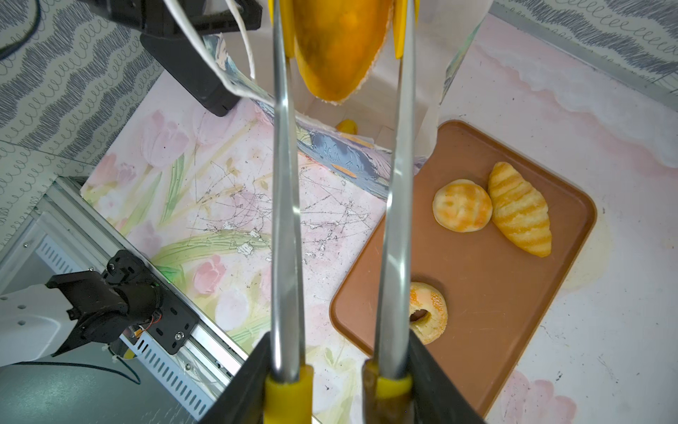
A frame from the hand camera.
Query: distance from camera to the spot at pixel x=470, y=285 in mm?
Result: 373 millimeters
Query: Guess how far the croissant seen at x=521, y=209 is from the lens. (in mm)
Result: 336 millimeters
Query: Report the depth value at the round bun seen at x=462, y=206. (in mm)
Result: 342 millimeters
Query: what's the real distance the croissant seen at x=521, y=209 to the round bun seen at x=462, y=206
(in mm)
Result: 81 millimeters
